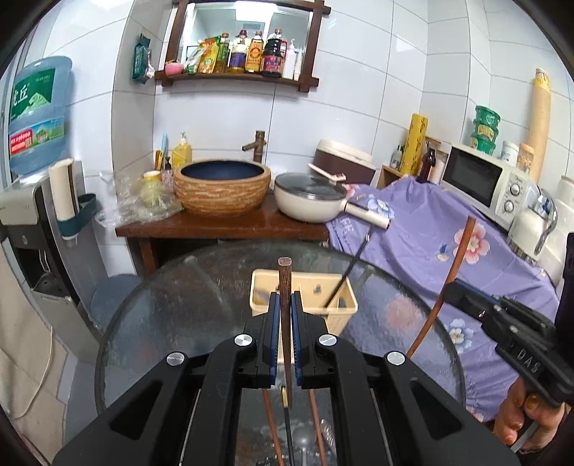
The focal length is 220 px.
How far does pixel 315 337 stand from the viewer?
0.271 ft

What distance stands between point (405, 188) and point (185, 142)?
3.582ft

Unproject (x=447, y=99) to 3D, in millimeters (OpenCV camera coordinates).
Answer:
(887, -782, 775)

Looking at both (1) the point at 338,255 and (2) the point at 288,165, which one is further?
(2) the point at 288,165

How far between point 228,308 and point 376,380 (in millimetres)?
417

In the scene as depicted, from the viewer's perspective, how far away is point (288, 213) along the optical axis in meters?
0.80

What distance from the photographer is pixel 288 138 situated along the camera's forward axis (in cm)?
102.0

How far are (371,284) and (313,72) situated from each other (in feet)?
3.26

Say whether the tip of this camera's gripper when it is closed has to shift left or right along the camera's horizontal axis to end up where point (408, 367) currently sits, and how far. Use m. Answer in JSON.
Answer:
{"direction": "right", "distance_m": 0.042}

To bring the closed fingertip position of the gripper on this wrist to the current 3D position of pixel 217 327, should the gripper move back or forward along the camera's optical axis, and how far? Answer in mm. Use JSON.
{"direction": "forward", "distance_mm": 261}

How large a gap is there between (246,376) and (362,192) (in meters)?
0.90

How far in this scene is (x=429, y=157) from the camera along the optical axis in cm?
85.7

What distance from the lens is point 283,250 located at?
2.148ft

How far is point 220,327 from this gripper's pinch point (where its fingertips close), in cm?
32.1

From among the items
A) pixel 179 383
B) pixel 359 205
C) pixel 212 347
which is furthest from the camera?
pixel 359 205

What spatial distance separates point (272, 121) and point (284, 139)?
0.365 ft

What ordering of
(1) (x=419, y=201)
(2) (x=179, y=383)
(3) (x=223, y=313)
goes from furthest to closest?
1. (1) (x=419, y=201)
2. (3) (x=223, y=313)
3. (2) (x=179, y=383)

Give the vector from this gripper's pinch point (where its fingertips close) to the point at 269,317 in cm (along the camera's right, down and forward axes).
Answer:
(-0.7, 0.0, -3.3)

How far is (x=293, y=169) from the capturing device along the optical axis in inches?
43.84

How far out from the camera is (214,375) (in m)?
0.06

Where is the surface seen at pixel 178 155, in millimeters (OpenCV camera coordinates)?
(-503, -398, 879)

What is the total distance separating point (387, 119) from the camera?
1.03 metres

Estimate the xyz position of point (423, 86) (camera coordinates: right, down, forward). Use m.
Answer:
(0.851, -0.963, 0.915)

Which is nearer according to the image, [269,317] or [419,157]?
[269,317]

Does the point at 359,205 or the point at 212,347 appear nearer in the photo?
the point at 212,347

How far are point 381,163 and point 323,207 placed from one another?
0.71 meters

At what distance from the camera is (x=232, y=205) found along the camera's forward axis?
28.23 inches
